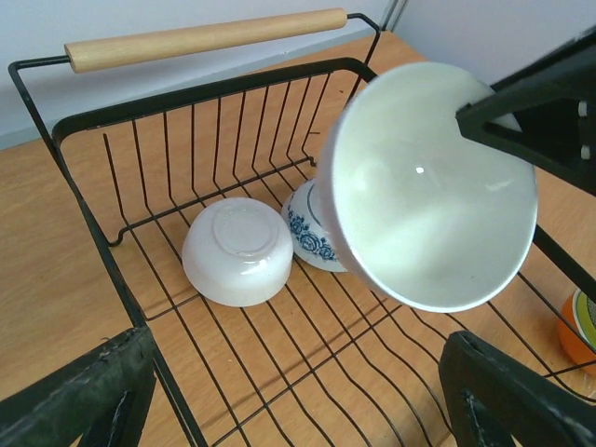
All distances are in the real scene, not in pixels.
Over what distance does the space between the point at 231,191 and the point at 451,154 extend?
286mm

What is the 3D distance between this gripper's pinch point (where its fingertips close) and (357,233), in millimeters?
124

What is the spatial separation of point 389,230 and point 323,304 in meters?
0.192

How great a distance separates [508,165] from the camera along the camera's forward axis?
0.643ft

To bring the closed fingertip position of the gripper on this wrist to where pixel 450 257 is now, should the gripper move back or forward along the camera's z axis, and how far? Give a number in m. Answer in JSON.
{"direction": "forward", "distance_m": 0.113}

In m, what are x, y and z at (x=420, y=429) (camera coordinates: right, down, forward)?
(0.120, 0.199, 0.344)

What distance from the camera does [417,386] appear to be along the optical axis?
0.367 m

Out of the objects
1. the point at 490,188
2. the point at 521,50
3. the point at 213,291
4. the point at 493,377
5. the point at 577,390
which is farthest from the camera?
the point at 521,50

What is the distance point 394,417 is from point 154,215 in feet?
1.047

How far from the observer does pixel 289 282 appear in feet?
1.304

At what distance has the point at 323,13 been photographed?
0.336 meters

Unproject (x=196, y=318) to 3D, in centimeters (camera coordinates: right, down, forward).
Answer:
(-9.5, 9.5, 35.3)

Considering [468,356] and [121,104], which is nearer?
[468,356]

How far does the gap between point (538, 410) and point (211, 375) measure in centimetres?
31.0

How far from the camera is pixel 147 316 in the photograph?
1.127 ft

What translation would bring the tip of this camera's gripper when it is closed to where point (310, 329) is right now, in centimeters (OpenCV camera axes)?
(1.6, 7.7, 27.9)

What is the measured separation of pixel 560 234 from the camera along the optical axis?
55.0 cm

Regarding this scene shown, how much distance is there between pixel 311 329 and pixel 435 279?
0.201 meters

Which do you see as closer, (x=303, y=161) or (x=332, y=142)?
(x=332, y=142)

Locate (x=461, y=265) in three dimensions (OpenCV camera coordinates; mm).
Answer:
(92, 25, 200)

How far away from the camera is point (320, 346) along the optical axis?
366 millimetres

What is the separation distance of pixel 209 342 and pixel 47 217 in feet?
0.701

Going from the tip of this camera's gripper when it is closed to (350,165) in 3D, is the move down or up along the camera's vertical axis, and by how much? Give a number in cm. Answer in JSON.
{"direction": "up", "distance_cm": 6.6}

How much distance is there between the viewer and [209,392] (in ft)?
1.051

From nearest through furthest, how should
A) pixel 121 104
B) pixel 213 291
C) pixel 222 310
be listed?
pixel 121 104 → pixel 213 291 → pixel 222 310

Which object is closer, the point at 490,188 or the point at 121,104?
the point at 490,188

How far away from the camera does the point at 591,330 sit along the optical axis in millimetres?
387
